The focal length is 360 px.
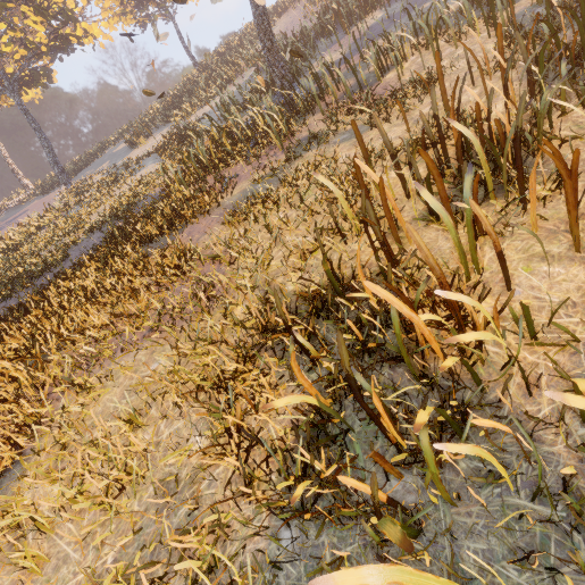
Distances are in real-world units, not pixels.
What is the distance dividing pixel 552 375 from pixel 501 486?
2.54ft

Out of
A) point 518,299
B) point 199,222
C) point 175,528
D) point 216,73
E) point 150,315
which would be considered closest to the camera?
point 518,299

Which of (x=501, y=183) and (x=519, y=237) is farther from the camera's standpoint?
(x=501, y=183)

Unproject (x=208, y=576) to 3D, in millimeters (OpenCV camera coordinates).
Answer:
(-611, 2087, 2712)

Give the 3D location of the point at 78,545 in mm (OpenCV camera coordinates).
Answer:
(-2079, 2478, 3678)

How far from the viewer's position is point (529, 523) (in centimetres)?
194

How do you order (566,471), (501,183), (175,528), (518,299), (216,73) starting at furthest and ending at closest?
1. (216,73)
2. (501,183)
3. (175,528)
4. (518,299)
5. (566,471)

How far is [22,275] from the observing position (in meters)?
12.5

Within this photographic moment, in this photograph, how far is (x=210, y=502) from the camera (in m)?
3.22

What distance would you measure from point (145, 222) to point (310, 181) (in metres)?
4.87

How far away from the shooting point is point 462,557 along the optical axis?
201cm

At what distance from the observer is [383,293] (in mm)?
2286

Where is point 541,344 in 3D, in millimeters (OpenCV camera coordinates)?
(1717, 360, 2416)

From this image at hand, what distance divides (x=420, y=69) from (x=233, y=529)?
33.0 feet

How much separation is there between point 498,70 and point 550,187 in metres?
4.59

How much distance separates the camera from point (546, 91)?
3740 mm

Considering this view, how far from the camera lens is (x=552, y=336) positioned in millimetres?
2541

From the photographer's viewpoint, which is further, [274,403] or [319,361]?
[319,361]

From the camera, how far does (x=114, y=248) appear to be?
9.48 metres

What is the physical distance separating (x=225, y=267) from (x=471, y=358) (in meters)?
4.29

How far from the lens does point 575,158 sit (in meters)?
2.72

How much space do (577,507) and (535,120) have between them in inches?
193

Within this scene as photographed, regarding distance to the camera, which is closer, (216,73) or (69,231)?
(69,231)
